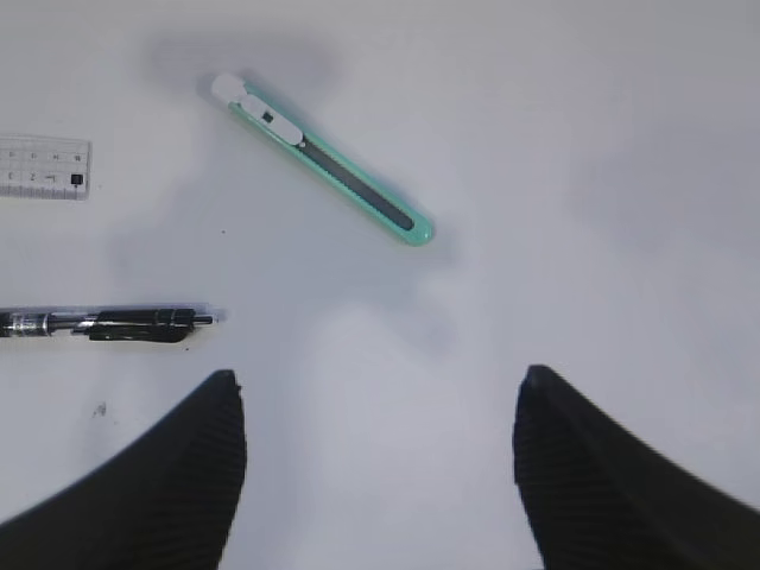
Moving straight along its axis, the tool tip reaches the level of the pen at column 154, row 325 after 14.1 centimeters.
To line up with the pen at column 154, row 325, the gripper must shift left.
